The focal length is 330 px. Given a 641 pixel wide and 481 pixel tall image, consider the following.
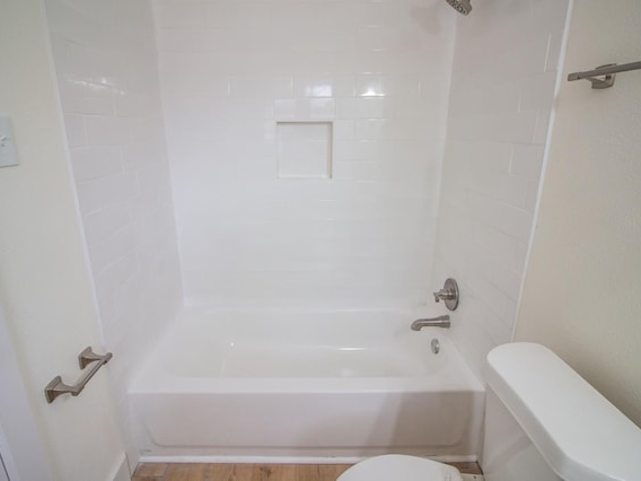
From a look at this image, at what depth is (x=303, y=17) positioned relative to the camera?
163 cm

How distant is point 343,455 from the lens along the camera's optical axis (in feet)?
4.74

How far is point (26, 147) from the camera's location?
0.83 metres

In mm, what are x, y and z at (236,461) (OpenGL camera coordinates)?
(-362, -944, -1419)

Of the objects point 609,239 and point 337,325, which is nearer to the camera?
point 609,239

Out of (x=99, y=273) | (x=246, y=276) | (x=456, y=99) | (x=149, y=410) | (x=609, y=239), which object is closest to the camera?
(x=609, y=239)

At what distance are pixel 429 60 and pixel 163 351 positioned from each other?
192cm

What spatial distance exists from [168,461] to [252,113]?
5.47 ft

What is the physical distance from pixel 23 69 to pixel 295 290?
5.08ft

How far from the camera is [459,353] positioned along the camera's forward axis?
1.59 m

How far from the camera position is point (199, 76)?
167 cm

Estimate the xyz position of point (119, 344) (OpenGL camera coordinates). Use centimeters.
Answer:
(-77, -40, -125)

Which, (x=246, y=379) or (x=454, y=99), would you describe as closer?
(x=246, y=379)

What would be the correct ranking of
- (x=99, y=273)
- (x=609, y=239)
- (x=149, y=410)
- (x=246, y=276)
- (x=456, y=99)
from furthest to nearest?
(x=246, y=276), (x=456, y=99), (x=149, y=410), (x=99, y=273), (x=609, y=239)

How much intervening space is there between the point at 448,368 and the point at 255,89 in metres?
1.62

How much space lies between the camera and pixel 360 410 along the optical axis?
1351mm

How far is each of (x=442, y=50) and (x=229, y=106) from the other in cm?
111

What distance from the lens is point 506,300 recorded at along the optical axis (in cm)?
124

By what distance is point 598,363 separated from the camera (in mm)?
863

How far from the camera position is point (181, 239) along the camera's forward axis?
191 centimetres

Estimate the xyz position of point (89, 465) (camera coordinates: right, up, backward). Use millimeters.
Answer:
(-763, -743, -1078)

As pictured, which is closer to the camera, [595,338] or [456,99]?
[595,338]

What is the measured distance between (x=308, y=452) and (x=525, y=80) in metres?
1.63
